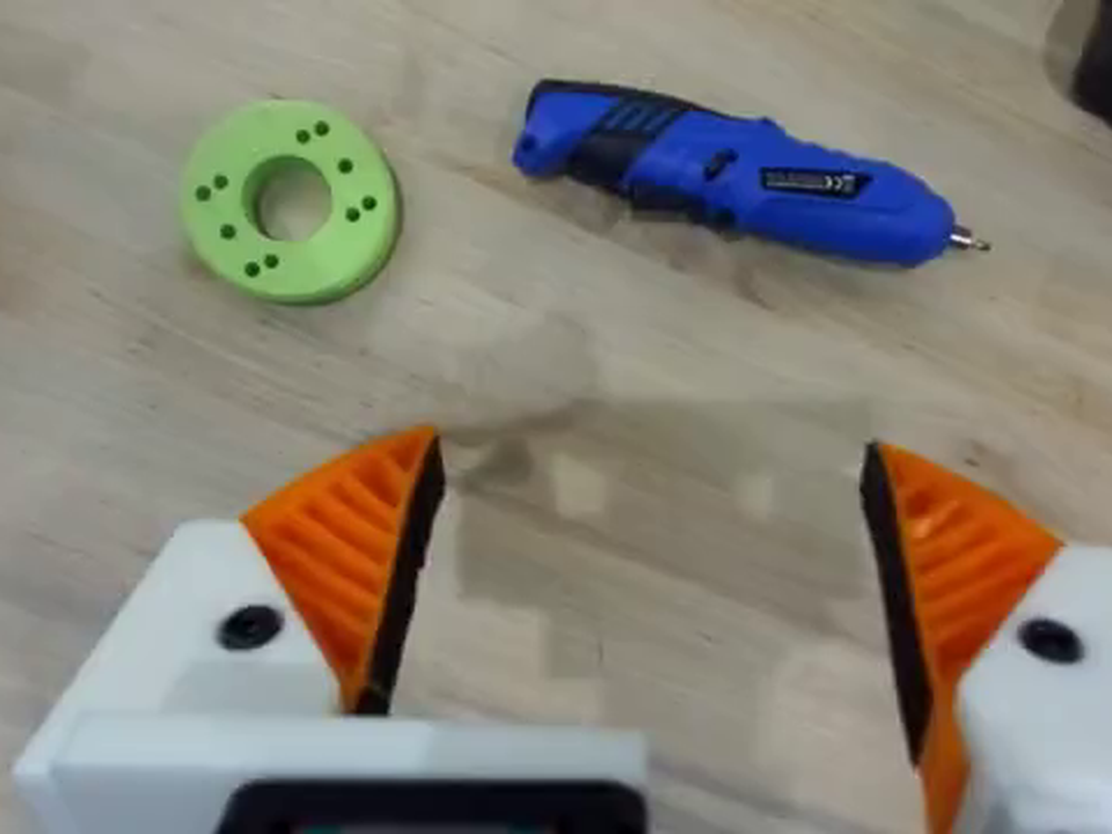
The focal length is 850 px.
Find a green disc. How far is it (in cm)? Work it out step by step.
Position in the image: (281, 135)
Opposite edges: (181, 201), (397, 201)
Span in the image = 397 − 181 = 216 px
Real span ≈ 9.0 cm
Depth = focal length × real span ÷ span in the image = 850 × 9.0 ÷ 216 = 35.4 cm
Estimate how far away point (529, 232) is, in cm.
40.0
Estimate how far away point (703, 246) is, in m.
0.411
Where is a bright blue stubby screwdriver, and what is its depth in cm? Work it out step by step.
Position in the image: (714, 165)
Opposite edges: (526, 124), (955, 222)
Span in the image = √((955 − 526)² + (222 − 124)²) = 440 px
Real span ≈ 19.8 cm
Depth = focal length × real span ÷ span in the image = 850 × 19.8 ÷ 440 = 38.2 cm
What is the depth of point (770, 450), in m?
0.412
